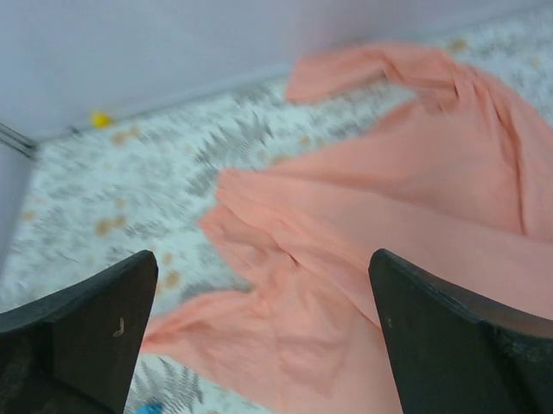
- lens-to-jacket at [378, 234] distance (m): 0.464
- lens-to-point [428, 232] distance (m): 0.438
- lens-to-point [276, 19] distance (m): 0.606
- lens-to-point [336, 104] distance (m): 0.617
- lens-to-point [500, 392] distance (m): 0.067
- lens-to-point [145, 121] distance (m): 0.770
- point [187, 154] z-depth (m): 0.689
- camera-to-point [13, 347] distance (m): 0.063
